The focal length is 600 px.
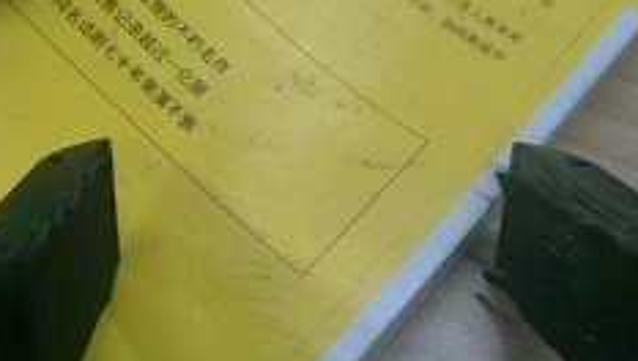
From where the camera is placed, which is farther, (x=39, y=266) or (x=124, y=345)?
(x=124, y=345)

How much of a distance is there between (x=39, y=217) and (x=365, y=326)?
0.167ft

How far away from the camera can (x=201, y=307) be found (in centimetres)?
9.0

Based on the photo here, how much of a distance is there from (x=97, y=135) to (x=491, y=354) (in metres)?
0.08

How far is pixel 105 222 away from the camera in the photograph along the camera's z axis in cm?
8.2

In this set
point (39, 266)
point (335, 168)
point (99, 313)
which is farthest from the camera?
point (335, 168)

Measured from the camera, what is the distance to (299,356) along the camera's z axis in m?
0.09

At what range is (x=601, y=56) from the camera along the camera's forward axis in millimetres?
116

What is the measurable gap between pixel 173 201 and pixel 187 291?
1.8 cm

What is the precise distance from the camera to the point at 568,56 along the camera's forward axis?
0.381ft

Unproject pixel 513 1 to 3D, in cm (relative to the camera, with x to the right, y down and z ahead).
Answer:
(3.9, -3.6, 12.2)

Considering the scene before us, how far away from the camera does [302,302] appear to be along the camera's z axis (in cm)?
9.5

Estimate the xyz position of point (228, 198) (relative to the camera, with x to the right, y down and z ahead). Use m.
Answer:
(-0.016, 0.003, 0.104)

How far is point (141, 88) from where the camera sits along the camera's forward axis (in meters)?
0.10

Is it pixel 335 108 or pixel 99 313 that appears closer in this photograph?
pixel 99 313

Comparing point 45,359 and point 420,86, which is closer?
point 45,359

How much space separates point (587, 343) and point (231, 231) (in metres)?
0.06

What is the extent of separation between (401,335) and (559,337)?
0.03m

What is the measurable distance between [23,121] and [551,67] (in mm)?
98

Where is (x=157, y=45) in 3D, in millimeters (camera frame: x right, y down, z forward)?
(-32, -27, 115)

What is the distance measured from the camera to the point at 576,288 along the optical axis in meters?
0.07

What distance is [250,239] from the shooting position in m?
0.10

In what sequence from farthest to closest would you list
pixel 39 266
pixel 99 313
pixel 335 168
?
pixel 335 168 → pixel 99 313 → pixel 39 266
